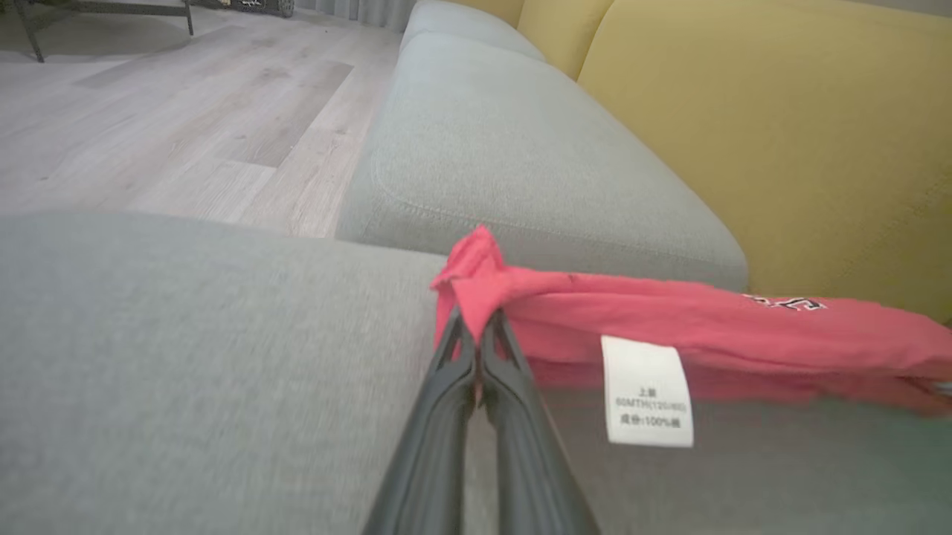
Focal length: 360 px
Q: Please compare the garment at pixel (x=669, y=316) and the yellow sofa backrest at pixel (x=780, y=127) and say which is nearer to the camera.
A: the garment
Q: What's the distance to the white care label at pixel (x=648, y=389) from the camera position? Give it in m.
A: 0.108 m
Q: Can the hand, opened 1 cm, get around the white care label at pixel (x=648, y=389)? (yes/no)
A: no
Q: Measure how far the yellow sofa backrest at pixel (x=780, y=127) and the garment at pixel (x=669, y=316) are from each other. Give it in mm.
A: 618 mm
